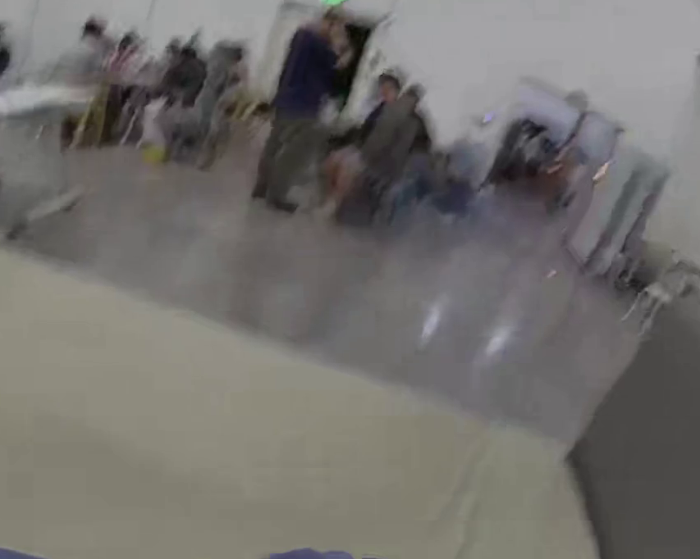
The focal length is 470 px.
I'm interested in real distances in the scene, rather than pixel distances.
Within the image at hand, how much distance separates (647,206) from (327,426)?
599.2 centimetres

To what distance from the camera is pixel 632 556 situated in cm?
67.2

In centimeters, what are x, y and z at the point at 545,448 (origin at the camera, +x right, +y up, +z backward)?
(51.5, -42.7, -109.1)

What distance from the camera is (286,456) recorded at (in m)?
0.826

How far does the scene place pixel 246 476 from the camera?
75.2 cm

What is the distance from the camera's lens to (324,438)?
903 millimetres

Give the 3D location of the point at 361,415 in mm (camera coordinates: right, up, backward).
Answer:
(26, -302, -1002)

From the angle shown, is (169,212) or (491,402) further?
(169,212)

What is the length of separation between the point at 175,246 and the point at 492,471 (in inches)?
91.42

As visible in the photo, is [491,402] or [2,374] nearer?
[2,374]

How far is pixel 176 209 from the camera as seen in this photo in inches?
128.37

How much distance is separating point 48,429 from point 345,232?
130.82 inches

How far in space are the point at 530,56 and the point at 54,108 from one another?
19.367 ft

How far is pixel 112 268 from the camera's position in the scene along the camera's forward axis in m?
2.260

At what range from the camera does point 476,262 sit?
4.403 meters

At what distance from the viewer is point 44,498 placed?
0.567 metres

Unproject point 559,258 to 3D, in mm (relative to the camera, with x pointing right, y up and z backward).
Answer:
(2829, 359, -5969)

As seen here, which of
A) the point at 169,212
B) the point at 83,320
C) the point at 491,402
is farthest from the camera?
the point at 169,212

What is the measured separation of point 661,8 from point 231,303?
23.625 feet

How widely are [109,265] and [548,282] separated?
4.192 m

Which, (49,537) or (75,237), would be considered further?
(75,237)

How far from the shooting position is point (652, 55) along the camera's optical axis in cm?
546.8

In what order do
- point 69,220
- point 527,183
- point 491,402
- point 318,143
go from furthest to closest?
point 527,183
point 318,143
point 69,220
point 491,402
